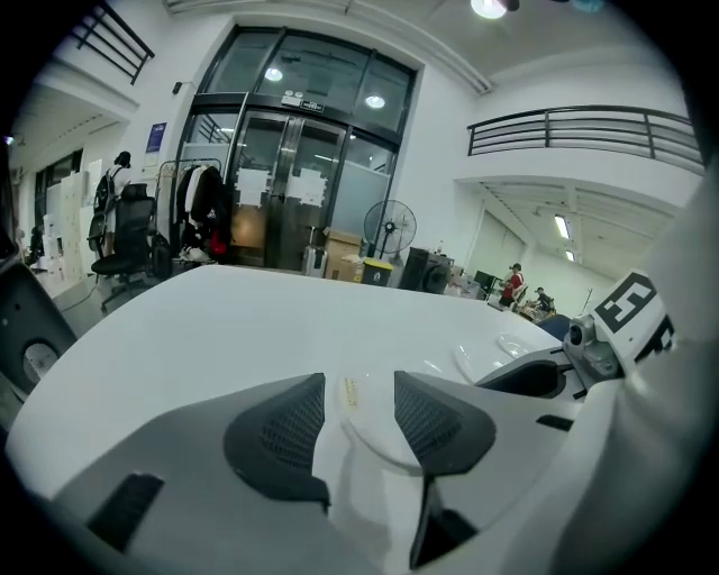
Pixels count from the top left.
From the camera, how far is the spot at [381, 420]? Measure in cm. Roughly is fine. 14cm
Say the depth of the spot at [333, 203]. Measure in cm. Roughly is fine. 250cm
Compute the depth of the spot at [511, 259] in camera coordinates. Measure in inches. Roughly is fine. 166in
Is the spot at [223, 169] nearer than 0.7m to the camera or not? no
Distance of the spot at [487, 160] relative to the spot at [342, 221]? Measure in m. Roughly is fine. 2.75m
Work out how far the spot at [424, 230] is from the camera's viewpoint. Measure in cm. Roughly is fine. 287cm
